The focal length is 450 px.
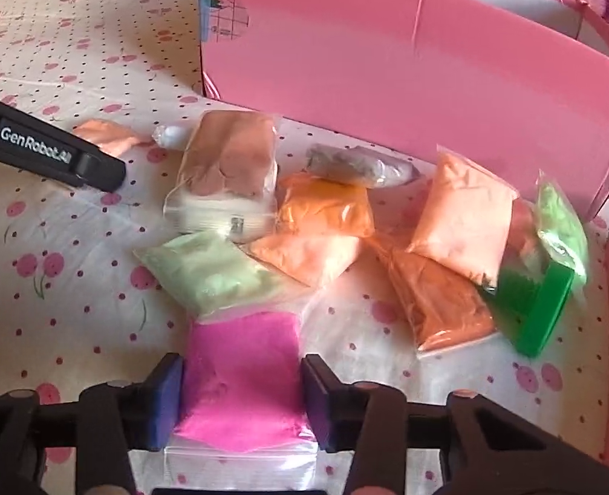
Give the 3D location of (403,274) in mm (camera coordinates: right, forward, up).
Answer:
(40, 180, -11)

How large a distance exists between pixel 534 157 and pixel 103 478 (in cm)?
26.1

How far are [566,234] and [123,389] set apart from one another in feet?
0.676

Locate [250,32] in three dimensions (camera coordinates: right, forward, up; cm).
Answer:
(-2.9, 24.5, 12.8)

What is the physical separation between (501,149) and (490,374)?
13.6 cm

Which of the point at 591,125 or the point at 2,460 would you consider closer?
the point at 2,460

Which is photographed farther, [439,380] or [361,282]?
[361,282]

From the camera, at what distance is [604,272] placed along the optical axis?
0.729 feet

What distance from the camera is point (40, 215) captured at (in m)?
0.196

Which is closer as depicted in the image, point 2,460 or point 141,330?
point 2,460

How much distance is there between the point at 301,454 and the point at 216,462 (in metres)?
0.026

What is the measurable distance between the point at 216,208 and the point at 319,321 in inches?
2.51

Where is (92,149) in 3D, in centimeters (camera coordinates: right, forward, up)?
(-7.9, 15.4, 3.8)

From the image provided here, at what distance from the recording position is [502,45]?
200mm

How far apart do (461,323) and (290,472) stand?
92 millimetres

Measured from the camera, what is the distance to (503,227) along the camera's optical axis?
0.624 feet

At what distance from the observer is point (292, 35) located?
239mm

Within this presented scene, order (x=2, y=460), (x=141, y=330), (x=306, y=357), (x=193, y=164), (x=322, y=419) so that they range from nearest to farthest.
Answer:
(x=2, y=460)
(x=322, y=419)
(x=306, y=357)
(x=141, y=330)
(x=193, y=164)

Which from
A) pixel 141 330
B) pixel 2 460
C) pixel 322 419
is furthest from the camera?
pixel 141 330

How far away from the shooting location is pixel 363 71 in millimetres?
241

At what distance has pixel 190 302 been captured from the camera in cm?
16.4

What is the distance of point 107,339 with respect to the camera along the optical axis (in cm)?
15.8

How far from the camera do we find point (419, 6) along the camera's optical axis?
203 mm
